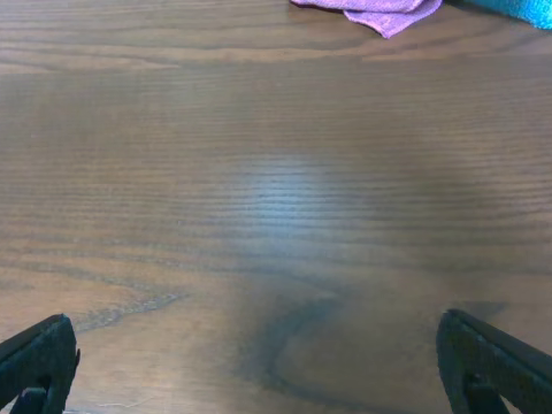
* **forward gap from the jaw tips along the gripper's pointing direction to the purple cloth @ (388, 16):** 25.2 centimetres
* **the purple cloth side-to-side offset from the fingertips:** 10.7 centimetres right
* **Cam-frame gripper up/down to face the purple cloth:** Up
